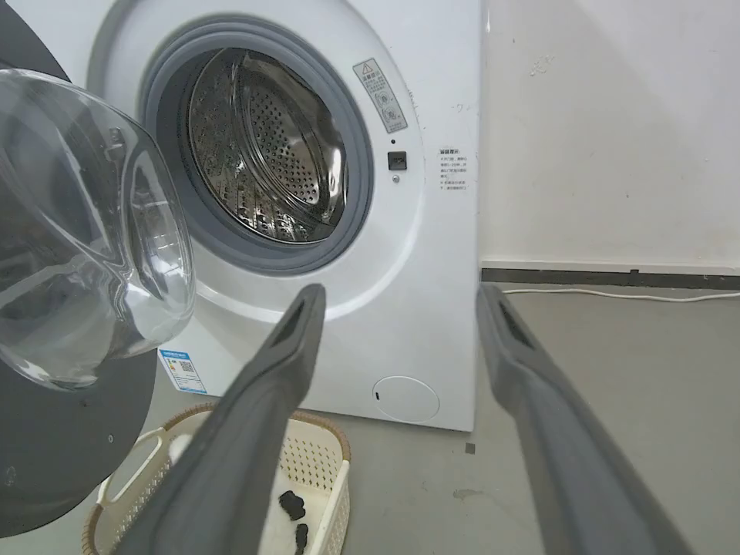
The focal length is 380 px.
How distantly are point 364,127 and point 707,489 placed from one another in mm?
712

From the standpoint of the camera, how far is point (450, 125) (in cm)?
39.3

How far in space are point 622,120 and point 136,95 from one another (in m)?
0.916

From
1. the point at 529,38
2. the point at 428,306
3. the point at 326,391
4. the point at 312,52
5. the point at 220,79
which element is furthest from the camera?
the point at 529,38

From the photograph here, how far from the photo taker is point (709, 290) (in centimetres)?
90.7

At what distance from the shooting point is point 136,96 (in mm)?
511

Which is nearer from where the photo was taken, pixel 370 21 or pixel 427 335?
pixel 370 21

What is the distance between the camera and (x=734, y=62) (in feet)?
2.213

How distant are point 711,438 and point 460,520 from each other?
448 mm

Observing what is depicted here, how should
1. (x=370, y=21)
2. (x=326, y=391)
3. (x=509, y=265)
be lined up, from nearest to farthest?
(x=370, y=21) < (x=326, y=391) < (x=509, y=265)

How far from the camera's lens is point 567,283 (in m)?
1.019

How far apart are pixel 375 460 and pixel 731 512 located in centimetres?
52.9

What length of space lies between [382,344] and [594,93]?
0.712 metres

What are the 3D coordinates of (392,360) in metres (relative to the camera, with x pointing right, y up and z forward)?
(0.036, -0.129, 0.592)

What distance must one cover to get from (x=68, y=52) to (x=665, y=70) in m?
1.031

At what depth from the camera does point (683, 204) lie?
2.744 ft

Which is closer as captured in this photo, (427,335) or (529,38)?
(427,335)

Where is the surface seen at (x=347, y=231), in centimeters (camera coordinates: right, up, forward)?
(-3.0, 6.3, 51.7)

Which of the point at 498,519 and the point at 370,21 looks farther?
the point at 498,519

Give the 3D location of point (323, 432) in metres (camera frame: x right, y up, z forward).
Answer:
(-0.065, -0.219, 0.541)

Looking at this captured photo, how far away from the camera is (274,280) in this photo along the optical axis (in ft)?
1.968

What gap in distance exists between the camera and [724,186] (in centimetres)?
79.3

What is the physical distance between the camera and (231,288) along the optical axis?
24.92 inches
